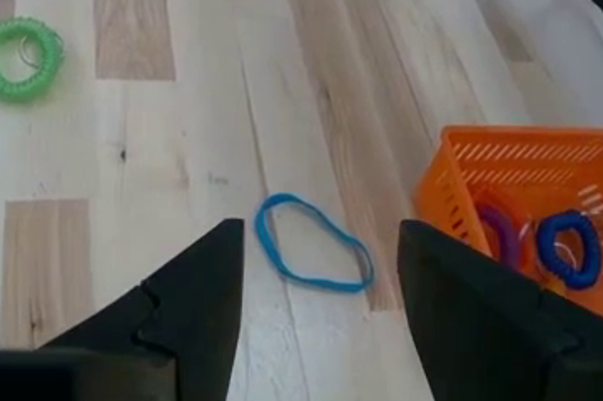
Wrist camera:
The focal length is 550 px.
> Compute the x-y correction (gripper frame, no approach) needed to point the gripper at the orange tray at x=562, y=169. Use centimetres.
right by 17.6 centimeters; down by 7.9 centimeters
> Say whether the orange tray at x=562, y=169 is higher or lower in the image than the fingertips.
higher
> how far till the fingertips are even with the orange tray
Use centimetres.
22.7 centimeters
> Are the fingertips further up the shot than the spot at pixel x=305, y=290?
yes
